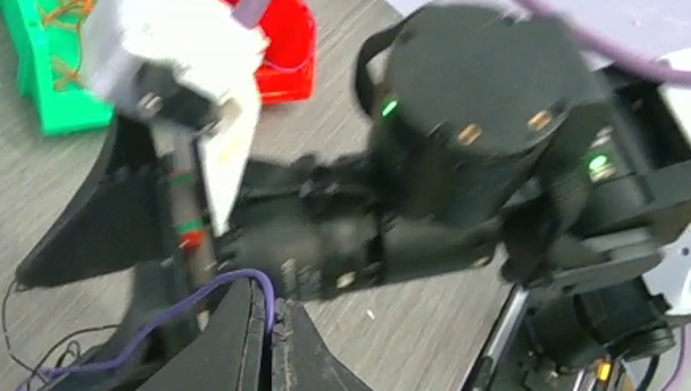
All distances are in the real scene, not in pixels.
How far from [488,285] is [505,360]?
0.248ft

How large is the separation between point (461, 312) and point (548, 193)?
14.60 inches

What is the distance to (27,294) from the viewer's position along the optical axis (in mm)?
441

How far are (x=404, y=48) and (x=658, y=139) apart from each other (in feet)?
0.433

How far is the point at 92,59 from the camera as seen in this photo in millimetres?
196

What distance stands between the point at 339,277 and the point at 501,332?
39.2 cm

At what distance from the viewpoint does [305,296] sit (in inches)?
10.43

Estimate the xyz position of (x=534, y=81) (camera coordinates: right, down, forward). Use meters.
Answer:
(0.055, -0.033, 0.211)

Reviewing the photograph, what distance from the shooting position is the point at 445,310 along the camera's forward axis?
60.7 centimetres

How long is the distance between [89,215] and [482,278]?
429 mm

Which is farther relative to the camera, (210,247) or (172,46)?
(210,247)

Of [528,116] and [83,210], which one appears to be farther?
[83,210]

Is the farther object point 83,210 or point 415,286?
point 415,286

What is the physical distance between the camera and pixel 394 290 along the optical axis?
593mm

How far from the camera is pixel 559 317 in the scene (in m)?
0.599

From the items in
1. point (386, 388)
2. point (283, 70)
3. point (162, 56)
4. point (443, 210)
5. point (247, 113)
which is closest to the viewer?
point (162, 56)

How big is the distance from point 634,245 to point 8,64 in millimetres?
471

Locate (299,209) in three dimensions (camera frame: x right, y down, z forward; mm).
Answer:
(-18, 5, 260)

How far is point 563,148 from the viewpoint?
234 mm

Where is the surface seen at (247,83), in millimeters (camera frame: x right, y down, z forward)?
(-30, -33, 204)

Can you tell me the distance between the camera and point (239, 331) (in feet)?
0.358

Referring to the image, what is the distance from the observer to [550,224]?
0.873ft

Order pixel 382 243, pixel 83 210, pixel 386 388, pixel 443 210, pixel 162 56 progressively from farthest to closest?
pixel 386 388 → pixel 83 210 → pixel 382 243 → pixel 443 210 → pixel 162 56
